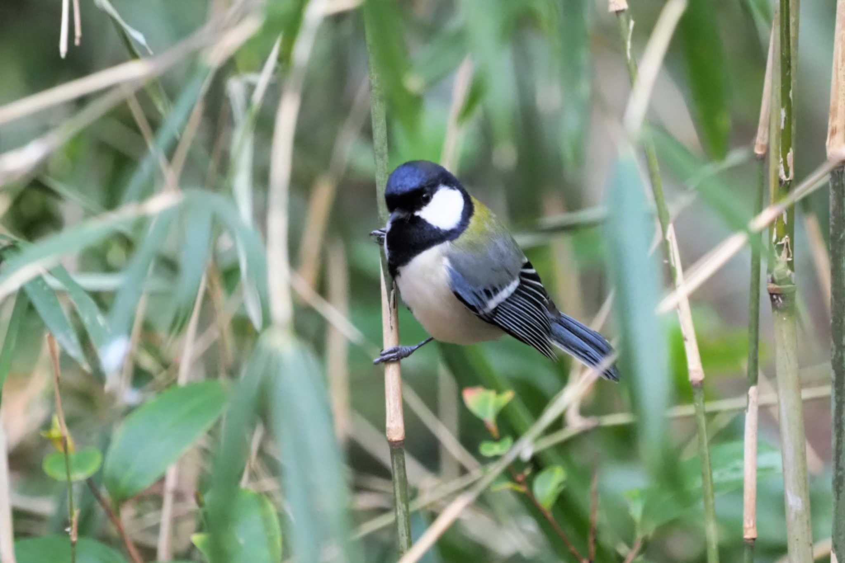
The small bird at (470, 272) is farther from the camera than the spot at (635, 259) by 21cm.
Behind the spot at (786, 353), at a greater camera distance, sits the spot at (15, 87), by 28cm.
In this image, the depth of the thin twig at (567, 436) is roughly 59cm.
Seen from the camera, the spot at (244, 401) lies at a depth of 40cm.
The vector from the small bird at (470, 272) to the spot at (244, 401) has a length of 24cm.
